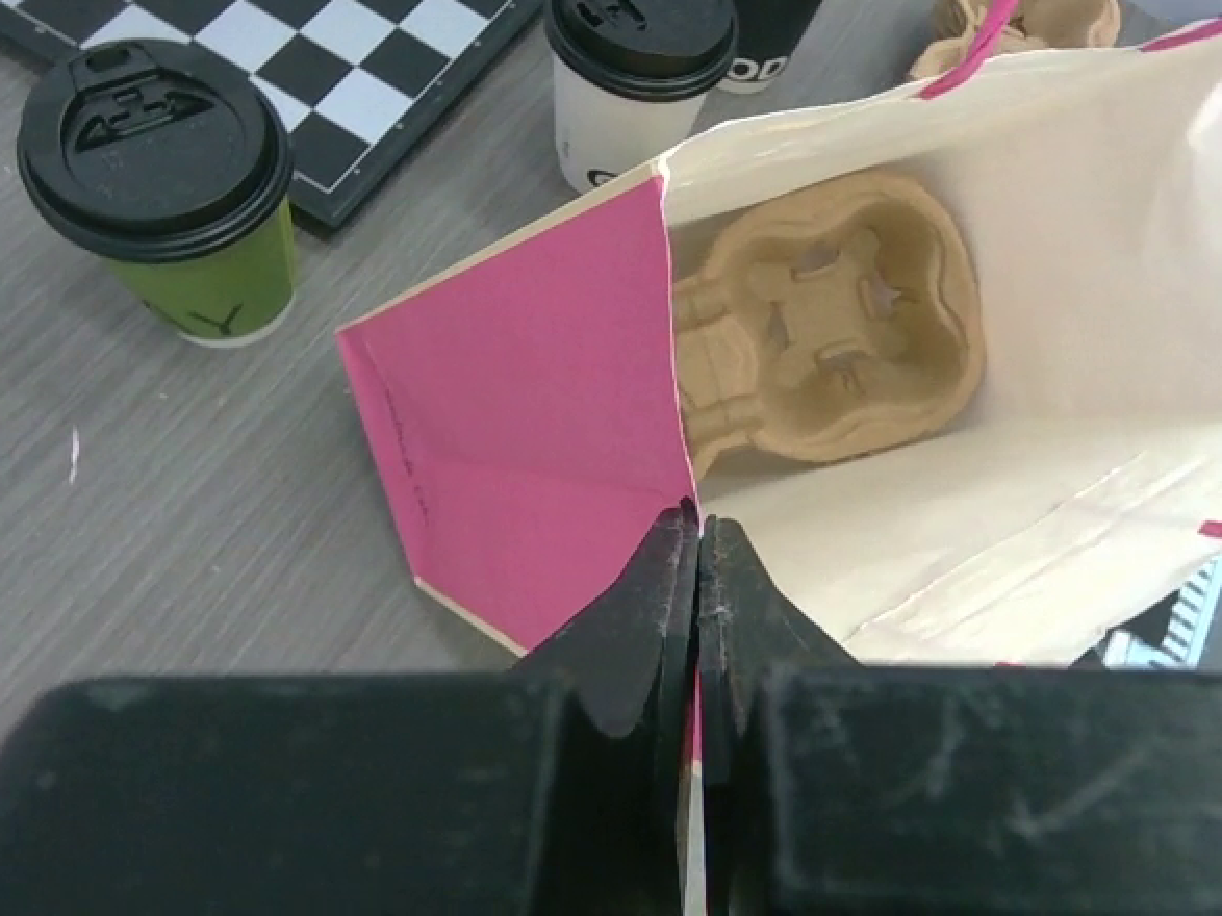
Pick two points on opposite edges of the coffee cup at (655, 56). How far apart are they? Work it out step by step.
Actual size ≈ 8.1 cm
Edges: (555, 66), (733, 50)
Size in pixels = sqrt((733 - 555)^2 + (66 - 50)^2) = 179 px
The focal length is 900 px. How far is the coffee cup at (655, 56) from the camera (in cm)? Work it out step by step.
Distance = focal length * actual size / size in pixels = 900 * 8.1 / 179 = 40.7 cm
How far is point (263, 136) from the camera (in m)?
0.33
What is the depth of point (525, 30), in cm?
51.9
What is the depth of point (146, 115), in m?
0.33
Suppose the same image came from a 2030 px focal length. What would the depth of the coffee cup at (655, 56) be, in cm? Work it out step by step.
Distance = focal length * actual size / size in pixels = 2030 * 8.1 / 179 = 91.9 cm
